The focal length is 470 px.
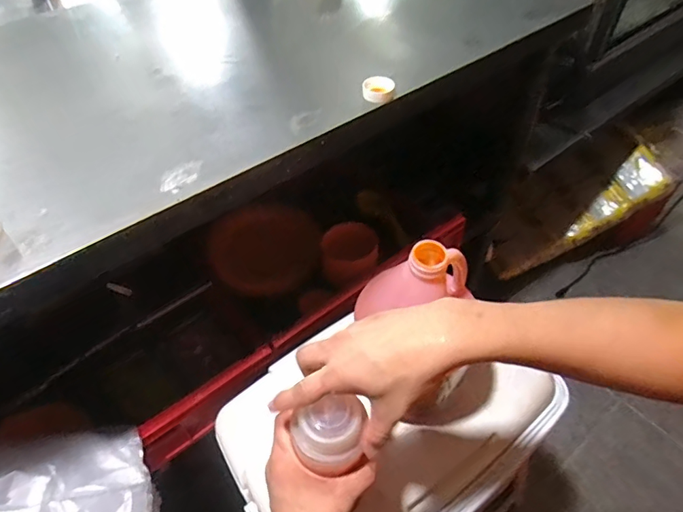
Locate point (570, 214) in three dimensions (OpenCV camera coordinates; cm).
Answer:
(77.7, -14.0, 162.4)

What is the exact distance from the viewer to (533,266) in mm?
1652

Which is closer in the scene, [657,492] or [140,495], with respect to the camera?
[140,495]

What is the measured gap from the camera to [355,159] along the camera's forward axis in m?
1.119

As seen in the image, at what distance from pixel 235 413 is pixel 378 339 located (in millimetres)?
384

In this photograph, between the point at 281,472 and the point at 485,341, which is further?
the point at 281,472

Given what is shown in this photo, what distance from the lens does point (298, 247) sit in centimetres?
111.8

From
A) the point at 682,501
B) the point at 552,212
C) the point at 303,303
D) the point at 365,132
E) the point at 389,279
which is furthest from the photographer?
the point at 552,212

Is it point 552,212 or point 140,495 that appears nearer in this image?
point 140,495

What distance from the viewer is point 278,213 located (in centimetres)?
111.9

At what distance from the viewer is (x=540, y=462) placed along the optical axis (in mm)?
1394

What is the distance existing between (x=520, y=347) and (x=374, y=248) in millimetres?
564

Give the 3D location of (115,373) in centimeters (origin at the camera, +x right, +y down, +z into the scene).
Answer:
(-37.6, 19.5, 76.7)

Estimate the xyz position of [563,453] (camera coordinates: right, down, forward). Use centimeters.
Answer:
(64.1, 57.2, 138.4)

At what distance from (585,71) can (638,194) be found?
2.375 feet

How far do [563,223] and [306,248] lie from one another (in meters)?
0.991

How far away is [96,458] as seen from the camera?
62.6cm

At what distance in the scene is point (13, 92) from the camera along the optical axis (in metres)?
2.003

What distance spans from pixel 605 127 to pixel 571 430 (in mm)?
924

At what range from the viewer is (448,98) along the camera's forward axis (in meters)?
1.213

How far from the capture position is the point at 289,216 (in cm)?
112.3

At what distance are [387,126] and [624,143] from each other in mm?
905

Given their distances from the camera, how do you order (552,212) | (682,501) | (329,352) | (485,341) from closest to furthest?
(485,341) < (329,352) < (682,501) < (552,212)
